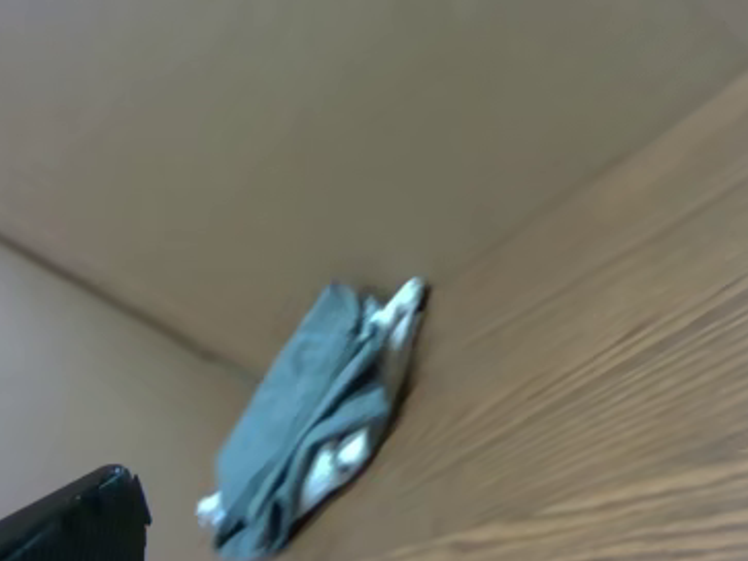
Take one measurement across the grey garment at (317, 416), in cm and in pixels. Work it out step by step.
Real size: about 27.9 cm
Opposite edges: (227, 557), (375, 326)
Apparent size = sqrt((375 - 227)^2 + (557 - 326)^2) = 274 px
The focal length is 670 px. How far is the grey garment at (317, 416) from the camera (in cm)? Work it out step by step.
Distance = focal length * real size / apparent size = 670 * 27.9 / 274 = 68.2 cm
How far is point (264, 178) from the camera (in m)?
0.78
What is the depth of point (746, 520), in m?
0.28
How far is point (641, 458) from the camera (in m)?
0.36
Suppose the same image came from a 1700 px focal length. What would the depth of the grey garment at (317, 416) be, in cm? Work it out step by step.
Distance = focal length * real size / apparent size = 1700 * 27.9 / 274 = 173.1 cm
